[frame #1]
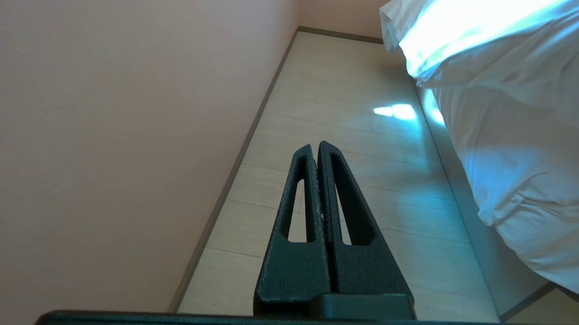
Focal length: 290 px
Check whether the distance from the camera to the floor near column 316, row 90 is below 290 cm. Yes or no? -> Yes.
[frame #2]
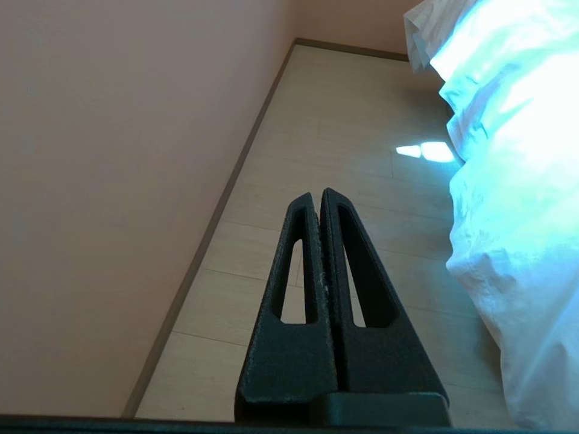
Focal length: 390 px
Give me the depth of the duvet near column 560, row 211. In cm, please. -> It's roughly 57.4 cm from the lens.
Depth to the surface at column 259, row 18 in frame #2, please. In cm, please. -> About 134.0 cm.
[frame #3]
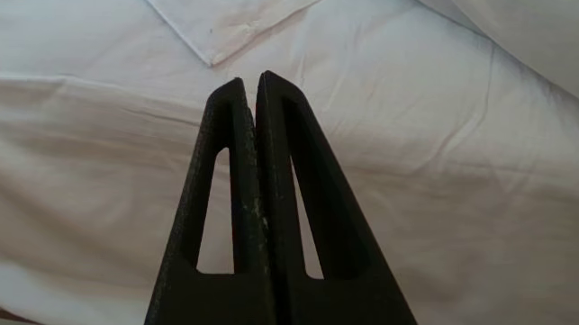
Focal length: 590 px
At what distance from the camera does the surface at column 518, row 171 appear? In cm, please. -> Roughly 43.4 cm from the viewpoint.
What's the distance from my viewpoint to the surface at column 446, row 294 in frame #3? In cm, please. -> Somewhere near 50.9 cm.
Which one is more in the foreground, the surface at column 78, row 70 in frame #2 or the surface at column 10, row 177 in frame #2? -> Should be the surface at column 10, row 177 in frame #2.
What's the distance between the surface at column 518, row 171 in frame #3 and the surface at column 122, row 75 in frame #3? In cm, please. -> It comes to 28.8 cm.
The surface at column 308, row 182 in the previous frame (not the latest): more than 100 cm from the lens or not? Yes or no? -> Yes.
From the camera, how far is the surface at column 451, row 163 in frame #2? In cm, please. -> Roughly 161.6 cm.
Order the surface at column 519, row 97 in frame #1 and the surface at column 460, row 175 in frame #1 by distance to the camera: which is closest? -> Going with the surface at column 519, row 97 in frame #1.
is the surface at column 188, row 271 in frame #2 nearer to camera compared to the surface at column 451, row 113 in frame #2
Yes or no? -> Yes.
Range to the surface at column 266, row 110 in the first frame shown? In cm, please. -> I'd say 151.9 cm.
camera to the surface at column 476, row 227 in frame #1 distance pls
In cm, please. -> The camera is 101.3 cm from the surface at column 476, row 227 in frame #1.
